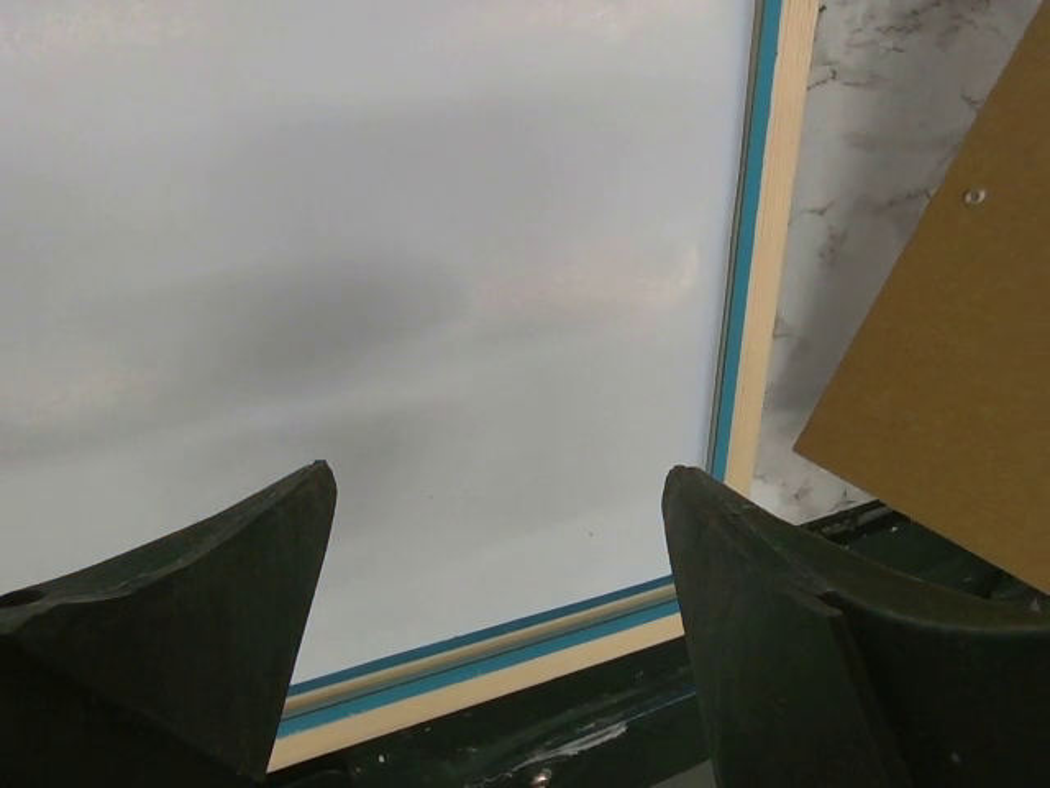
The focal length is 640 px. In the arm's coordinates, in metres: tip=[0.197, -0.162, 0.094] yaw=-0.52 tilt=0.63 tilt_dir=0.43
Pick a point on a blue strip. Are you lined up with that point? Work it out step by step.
Blue strip: at (760, 110)
Going straight down, the gripper lands at: (416, 376)
Gap right in the picture ≈ 0.121 m
Gap up in the picture ≈ 0.084 m
Picture right, in the arm's axes = (cos(yaw), sin(yaw)) = (cos(-0.52), sin(-0.52)) = (0.868, -0.497)
Picture up, in the arm's axes = (-sin(yaw), cos(yaw)) = (0.497, 0.868)
Move = gap right × picture right + gap up × picture up = 0.121 × (0.868, -0.497) + 0.084 × (0.497, 0.868) = (0.147, 0.013) m
Goal = tip + move = (0.197, -0.162) + (0.147, 0.013) = (0.344, -0.149) m
Distance to move = √(0.147² + 0.013²) = 0.148 m
Lined up (within 0.02 m)? 0.148 ≥ 0.02, so no
